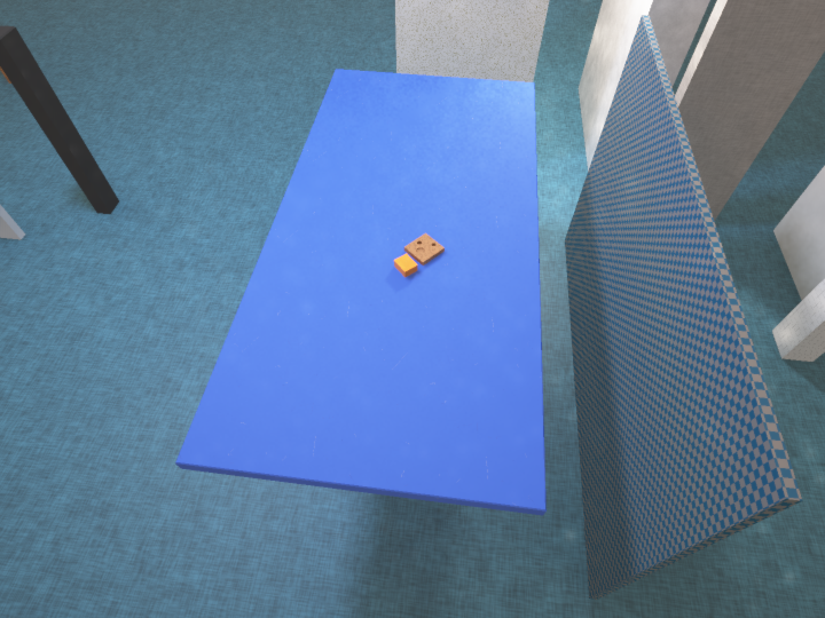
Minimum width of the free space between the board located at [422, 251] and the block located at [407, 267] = 13 mm
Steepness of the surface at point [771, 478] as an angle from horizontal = 90 degrees
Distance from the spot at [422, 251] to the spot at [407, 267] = 67 mm
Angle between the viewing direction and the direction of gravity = 36 degrees
